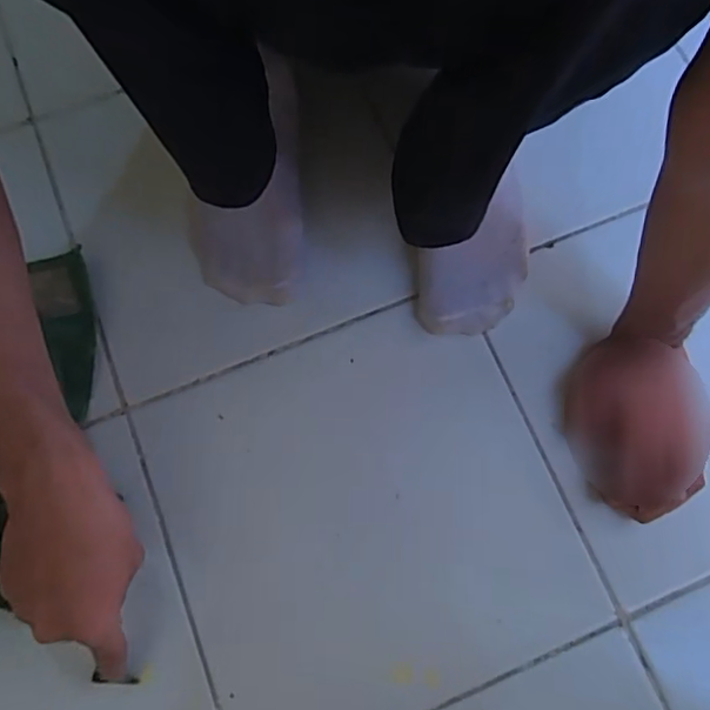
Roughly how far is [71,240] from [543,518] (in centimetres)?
46.6

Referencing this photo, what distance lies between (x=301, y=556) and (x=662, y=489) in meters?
0.277

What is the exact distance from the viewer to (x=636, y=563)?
49.4 centimetres

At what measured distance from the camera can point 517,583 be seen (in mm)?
497

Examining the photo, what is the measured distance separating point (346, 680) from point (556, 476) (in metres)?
0.222

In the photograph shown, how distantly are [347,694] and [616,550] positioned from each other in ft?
0.755

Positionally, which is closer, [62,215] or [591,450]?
[591,450]

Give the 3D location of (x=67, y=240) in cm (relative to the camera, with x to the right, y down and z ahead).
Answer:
(-25.1, -10.0, 59.1)

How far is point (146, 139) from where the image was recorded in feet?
1.982

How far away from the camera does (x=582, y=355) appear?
0.532m

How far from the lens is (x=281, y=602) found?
1.655 ft

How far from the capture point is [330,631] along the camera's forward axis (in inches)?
19.52

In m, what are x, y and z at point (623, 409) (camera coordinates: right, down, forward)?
(0.208, 0.043, 0.496)

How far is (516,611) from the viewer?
490mm

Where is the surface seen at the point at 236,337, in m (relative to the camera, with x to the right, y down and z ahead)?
(-0.100, -0.014, 0.566)

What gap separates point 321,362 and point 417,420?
0.308 ft

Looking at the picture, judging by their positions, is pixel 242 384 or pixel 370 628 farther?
pixel 242 384

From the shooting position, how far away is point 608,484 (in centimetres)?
49.5

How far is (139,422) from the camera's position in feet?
1.785

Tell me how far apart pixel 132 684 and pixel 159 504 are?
5.04 inches
